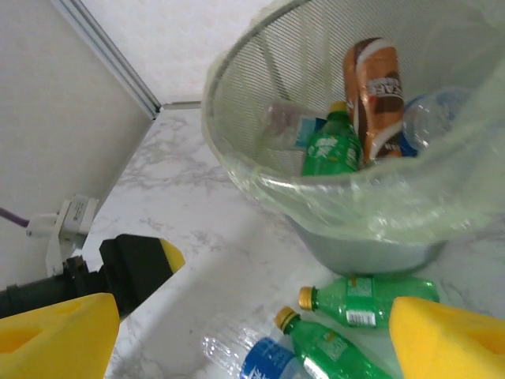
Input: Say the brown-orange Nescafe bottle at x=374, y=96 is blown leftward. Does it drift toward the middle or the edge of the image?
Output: the middle
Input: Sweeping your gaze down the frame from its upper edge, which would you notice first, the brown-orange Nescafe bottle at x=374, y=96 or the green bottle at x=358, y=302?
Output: the brown-orange Nescafe bottle
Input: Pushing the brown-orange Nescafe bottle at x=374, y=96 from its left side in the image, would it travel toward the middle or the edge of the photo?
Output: the edge
